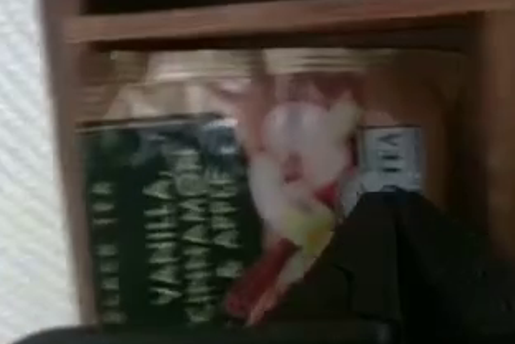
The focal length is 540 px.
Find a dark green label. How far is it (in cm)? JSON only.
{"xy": [174, 220], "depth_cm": 10.2}
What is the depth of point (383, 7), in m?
0.093
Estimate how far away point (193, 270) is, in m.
0.102
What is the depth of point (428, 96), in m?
0.106
